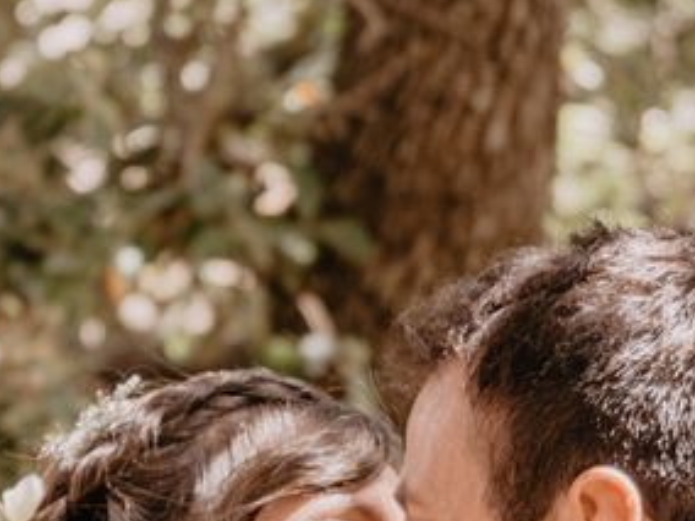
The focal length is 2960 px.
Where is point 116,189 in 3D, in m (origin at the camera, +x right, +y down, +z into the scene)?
(-0.36, -0.11, 4.62)

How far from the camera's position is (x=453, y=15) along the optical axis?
452cm

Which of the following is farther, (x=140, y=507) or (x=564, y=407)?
(x=140, y=507)

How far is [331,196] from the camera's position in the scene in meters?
4.68

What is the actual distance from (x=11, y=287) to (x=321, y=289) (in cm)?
52

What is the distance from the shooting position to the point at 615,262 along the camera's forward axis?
8.48 feet

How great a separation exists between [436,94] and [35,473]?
3.56 feet

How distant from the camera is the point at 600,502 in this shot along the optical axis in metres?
2.44

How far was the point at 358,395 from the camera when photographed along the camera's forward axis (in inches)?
161

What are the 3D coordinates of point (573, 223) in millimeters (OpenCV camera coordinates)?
(419, -68, 5470)

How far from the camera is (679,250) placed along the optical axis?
103 inches

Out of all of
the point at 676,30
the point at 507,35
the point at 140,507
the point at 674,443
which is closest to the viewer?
the point at 674,443

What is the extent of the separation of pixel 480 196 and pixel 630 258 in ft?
6.38

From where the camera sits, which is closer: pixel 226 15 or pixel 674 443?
pixel 674 443

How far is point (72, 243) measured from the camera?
4.46 meters

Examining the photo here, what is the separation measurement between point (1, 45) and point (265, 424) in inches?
66.2

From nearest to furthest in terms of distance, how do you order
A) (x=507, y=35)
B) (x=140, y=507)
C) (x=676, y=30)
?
(x=140, y=507), (x=507, y=35), (x=676, y=30)

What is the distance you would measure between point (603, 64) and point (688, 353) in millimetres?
2912

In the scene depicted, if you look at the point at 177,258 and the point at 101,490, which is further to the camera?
the point at 177,258

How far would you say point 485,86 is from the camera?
4.51 meters

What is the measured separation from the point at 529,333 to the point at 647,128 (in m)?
3.12

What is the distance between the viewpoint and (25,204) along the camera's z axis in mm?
4505

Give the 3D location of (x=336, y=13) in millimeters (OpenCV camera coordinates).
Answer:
(-19, -416, 4975)
